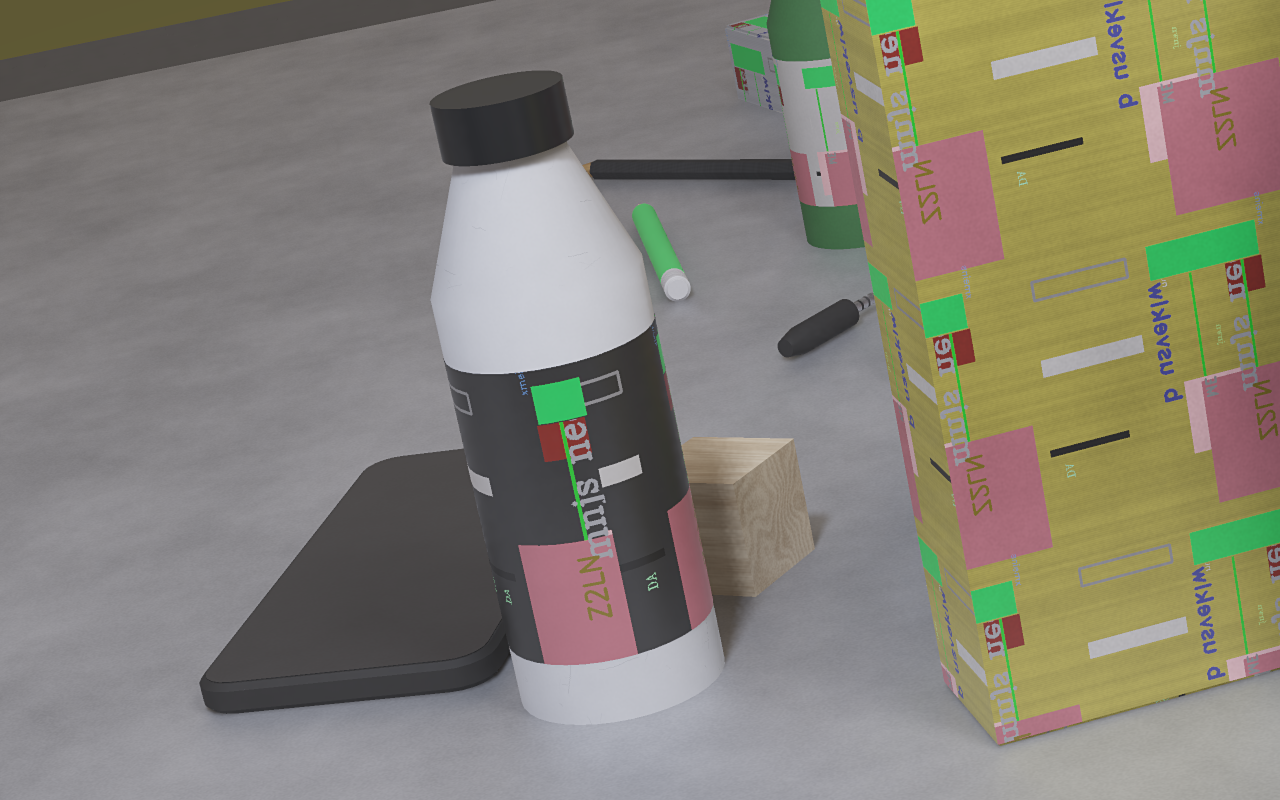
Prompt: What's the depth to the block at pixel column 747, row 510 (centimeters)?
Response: 77.8 cm, roughly.

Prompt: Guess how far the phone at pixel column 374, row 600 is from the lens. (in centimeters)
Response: I'd say 80.8 cm.

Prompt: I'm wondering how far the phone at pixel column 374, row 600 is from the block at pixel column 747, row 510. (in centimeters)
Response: Estimated: 10.1 cm.

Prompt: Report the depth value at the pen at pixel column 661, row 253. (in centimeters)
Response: Estimated at 106.8 cm.

